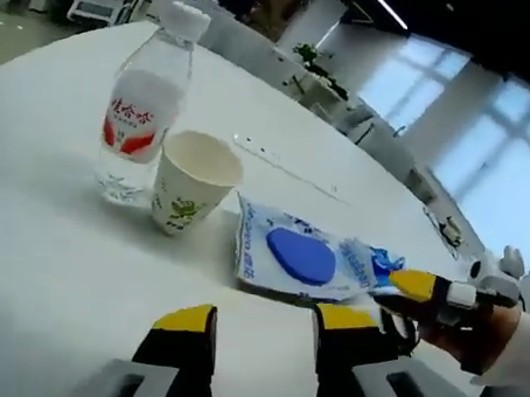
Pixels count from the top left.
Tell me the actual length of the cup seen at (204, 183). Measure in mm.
92
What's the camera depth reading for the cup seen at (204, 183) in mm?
177
